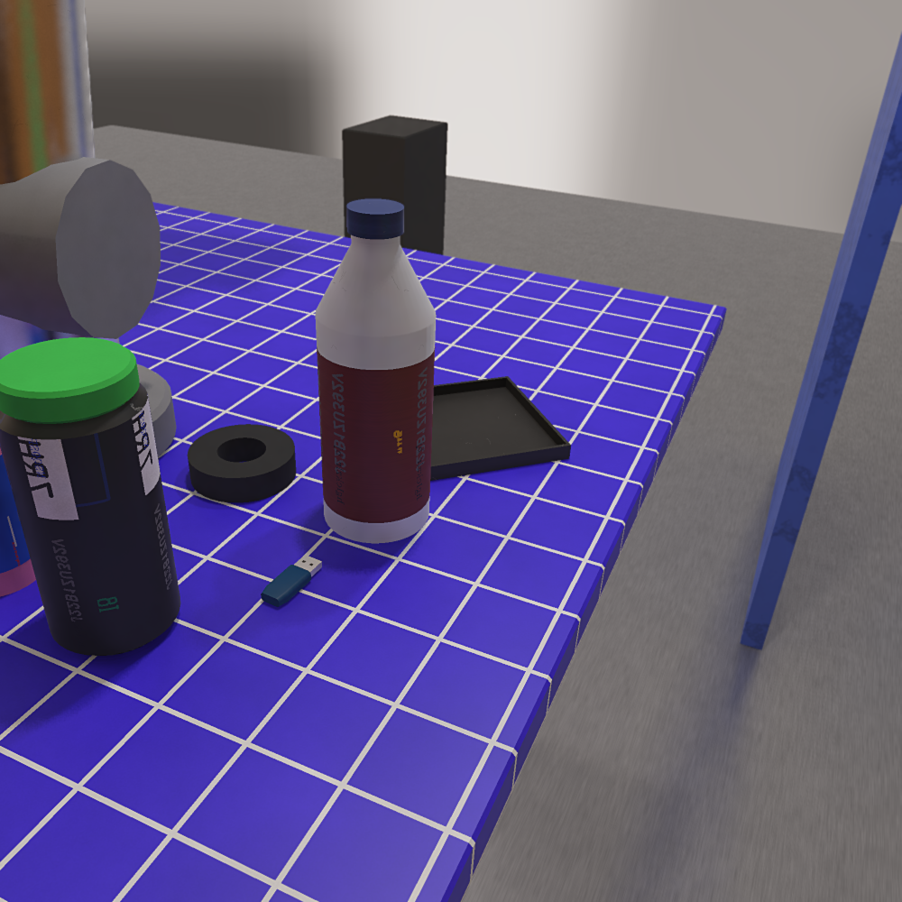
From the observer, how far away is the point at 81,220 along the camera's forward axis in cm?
48.0

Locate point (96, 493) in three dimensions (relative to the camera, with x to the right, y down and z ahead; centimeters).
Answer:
(-15.6, 1.9, 37.2)

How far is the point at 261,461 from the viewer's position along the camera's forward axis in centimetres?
55.1

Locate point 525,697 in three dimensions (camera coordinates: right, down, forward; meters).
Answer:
(0.036, 0.120, 0.412)

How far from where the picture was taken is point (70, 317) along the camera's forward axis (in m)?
0.49

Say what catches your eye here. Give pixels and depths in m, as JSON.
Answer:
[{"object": "bottle", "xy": [375, 382], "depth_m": 0.457}]

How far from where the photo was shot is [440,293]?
2.893 feet

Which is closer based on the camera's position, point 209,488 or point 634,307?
point 209,488

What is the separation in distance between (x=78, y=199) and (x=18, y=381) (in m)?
0.17

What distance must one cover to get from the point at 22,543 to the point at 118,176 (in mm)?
223

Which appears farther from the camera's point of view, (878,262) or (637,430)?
(878,262)

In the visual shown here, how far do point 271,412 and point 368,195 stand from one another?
1.88 meters

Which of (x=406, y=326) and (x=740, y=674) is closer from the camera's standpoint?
(x=406, y=326)

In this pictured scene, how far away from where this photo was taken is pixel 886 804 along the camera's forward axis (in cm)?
145.4

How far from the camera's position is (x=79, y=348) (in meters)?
0.38

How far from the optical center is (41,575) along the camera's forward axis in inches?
15.66

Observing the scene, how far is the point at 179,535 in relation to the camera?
0.51 metres
